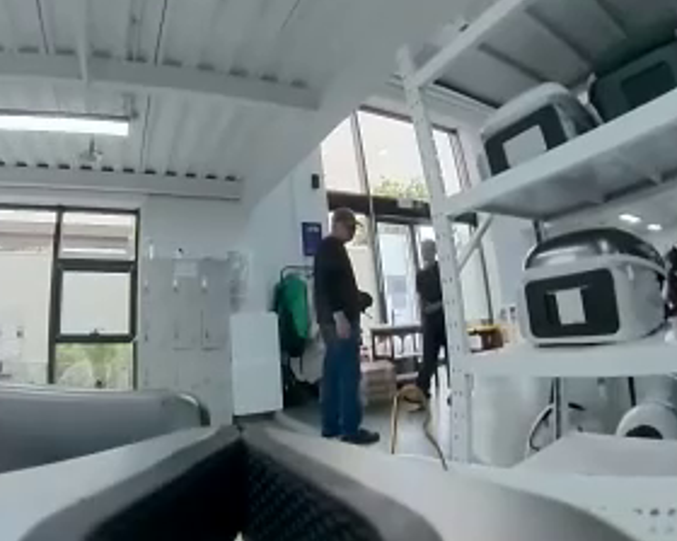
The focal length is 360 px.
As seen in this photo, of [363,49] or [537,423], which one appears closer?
[537,423]

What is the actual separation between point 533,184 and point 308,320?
10.453 ft

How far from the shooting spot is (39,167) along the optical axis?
2.837m

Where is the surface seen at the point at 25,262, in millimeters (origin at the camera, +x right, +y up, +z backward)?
(-3246, 34, -2918)

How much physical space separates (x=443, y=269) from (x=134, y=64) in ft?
7.196

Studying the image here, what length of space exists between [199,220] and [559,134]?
11.769 feet

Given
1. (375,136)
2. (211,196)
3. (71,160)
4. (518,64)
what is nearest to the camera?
(518,64)

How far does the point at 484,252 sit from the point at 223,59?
4445mm

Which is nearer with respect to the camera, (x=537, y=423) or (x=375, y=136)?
(x=537, y=423)

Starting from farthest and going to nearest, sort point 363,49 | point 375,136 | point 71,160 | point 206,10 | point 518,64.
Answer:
1. point 375,136
2. point 71,160
3. point 363,49
4. point 206,10
5. point 518,64

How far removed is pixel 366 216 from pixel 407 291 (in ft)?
3.591

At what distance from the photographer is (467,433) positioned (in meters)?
0.898

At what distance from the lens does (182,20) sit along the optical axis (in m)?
1.648

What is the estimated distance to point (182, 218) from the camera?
366.7 cm

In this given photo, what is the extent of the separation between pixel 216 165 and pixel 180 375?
2176 millimetres

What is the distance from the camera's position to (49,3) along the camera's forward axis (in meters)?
1.228

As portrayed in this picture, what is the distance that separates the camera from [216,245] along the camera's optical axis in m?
3.788

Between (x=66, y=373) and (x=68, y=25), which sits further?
(x=66, y=373)

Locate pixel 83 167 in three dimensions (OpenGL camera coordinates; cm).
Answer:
(-263.8, 107.6, -309.6)

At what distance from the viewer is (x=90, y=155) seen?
2319 mm

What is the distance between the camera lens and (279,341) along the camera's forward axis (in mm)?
3696

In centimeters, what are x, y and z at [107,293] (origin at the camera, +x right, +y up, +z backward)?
(-244.9, -28.8, -338.6)

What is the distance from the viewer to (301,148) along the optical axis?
296.5 cm
